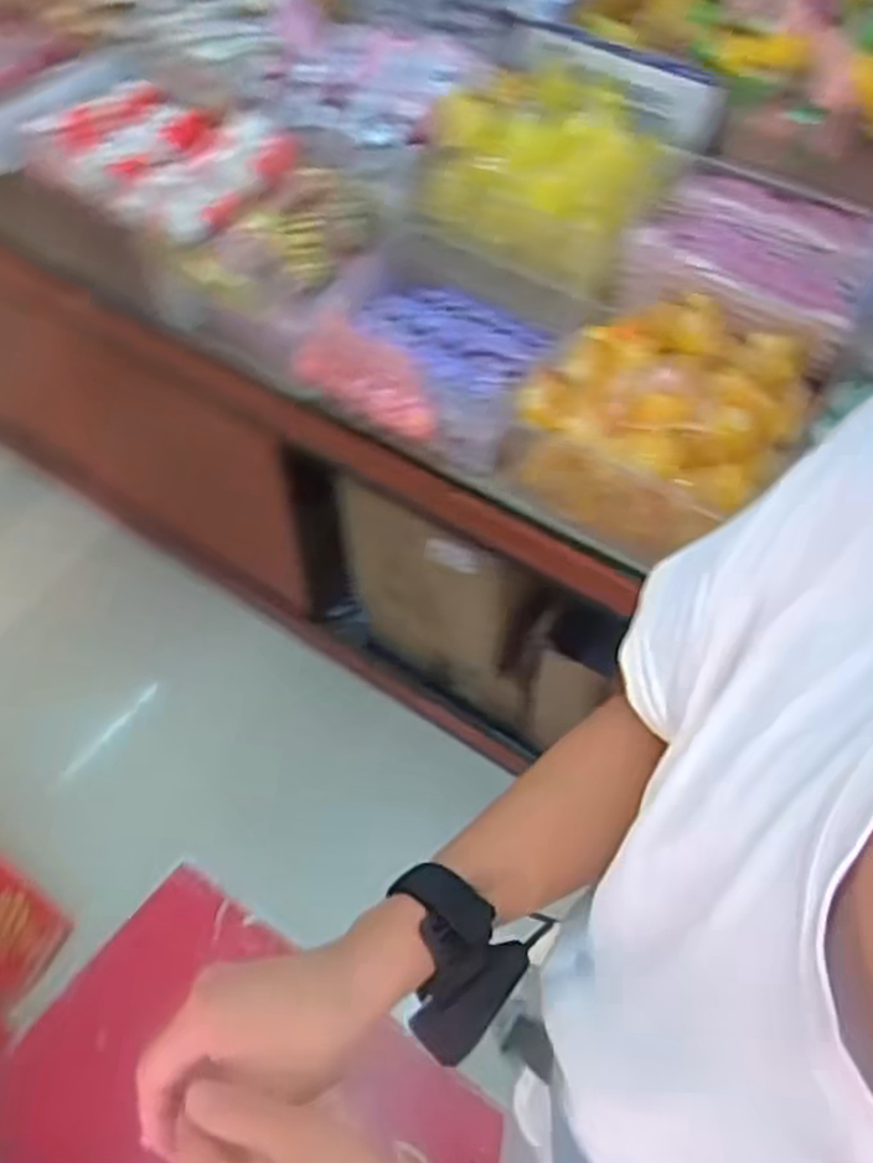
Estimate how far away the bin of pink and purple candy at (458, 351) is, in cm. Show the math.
Opposite edges: (320, 305), (510, 422)
Real size: about 28.3 cm
Size in pixels = sqrt((510 - 320)^2 + (422 - 305)^2) = 223 px
Focal length: about 920 px
Distance = focal length * real size / size in pixels = 920 * 28.3 / 223 = 116.8 cm
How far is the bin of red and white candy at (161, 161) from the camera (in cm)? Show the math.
Opposite edges: (36, 119), (251, 204)
Real size: about 30.8 cm
Size in pixels = sqrt((251 - 36)^2 + (204 - 119)^2) = 231 px
Distance = focal length * real size / size in pixels = 920 * 30.8 / 231 = 122.7 cm
